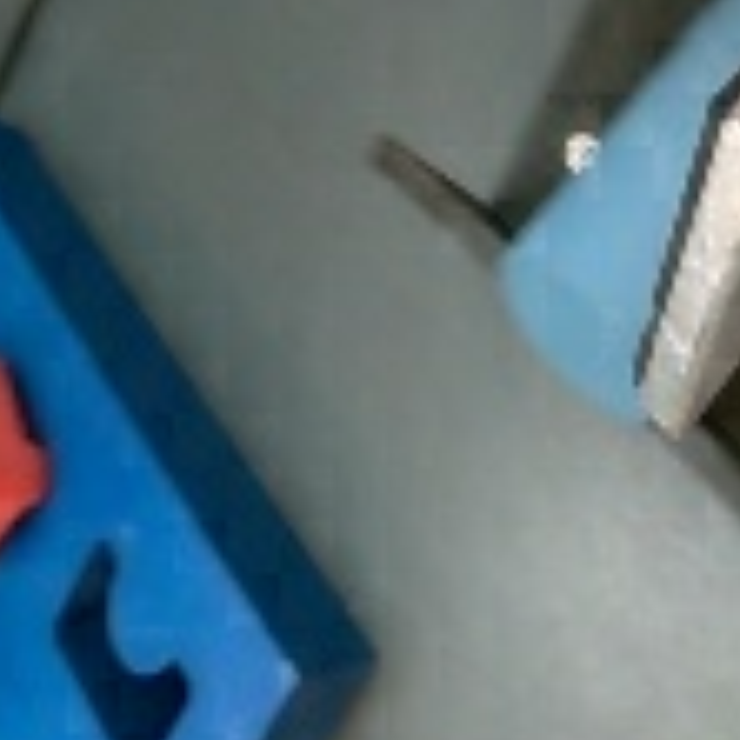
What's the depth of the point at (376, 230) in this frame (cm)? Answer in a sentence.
Looking through the camera, the point at (376, 230) is about 34.4 centimetres away.

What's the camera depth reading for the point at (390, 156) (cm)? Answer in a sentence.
Seen from the camera, the point at (390, 156) lies at a depth of 25.9 centimetres.

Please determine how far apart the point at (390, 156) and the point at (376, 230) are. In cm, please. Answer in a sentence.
The segment joining the point at (390, 156) and the point at (376, 230) has a length of 8.4 centimetres.

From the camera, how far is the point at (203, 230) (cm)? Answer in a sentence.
Measured from the camera, the point at (203, 230) is 37.8 centimetres away.

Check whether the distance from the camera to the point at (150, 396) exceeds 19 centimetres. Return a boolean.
true

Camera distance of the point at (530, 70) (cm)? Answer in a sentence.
From the look of it, the point at (530, 70) is 32.2 centimetres from the camera.

